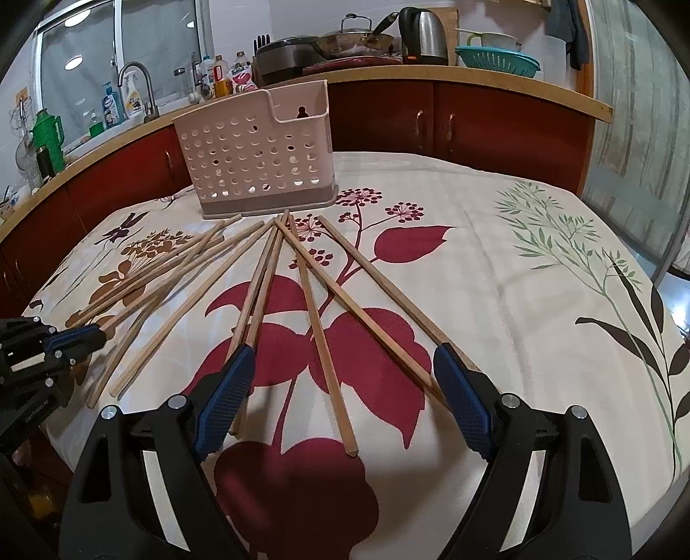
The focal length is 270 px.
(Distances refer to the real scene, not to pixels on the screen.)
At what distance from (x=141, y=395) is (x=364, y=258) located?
0.662ft

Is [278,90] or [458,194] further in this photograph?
[458,194]

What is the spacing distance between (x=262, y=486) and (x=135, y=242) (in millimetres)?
381

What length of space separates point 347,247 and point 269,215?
0.406 ft

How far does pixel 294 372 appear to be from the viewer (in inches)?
5.73

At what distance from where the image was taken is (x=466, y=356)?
0.138m

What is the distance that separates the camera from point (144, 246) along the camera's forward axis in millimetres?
283

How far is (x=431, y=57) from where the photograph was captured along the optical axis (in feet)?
1.776

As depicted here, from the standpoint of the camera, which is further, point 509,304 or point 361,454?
point 509,304

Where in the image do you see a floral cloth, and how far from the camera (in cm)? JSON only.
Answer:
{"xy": [496, 241], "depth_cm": 22.3}

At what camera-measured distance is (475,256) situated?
0.684 ft

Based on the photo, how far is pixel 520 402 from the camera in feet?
0.222

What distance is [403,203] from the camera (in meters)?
0.291

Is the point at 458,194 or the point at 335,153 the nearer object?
the point at 458,194

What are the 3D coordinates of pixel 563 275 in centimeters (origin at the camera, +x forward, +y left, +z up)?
(18.0, -19.7, 0.2)

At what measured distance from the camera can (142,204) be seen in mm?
438

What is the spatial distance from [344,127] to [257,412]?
2.562 ft

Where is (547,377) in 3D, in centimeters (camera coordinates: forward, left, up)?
(11.8, -12.2, -6.0)
